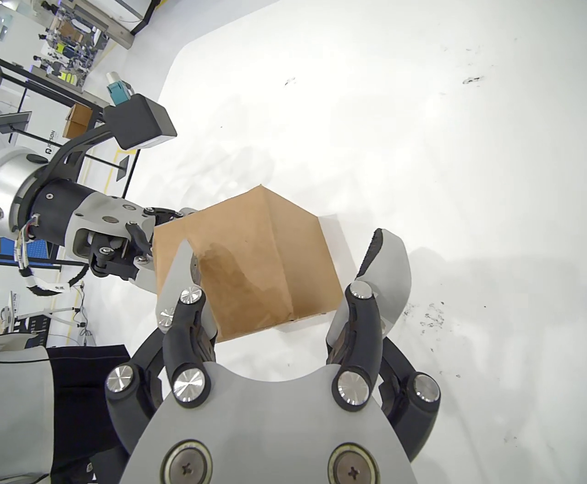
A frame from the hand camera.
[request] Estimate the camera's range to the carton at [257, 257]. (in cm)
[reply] 12.4
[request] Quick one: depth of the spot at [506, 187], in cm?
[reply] 12.2
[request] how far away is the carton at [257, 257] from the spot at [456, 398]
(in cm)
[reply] 14.8
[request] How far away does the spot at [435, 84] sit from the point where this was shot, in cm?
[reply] 15.4
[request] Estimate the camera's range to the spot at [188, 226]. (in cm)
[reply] 14.7
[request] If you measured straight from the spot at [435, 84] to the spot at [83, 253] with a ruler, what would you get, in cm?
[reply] 30.5
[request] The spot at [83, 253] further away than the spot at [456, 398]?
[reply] yep
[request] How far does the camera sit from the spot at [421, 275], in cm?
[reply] 14.4
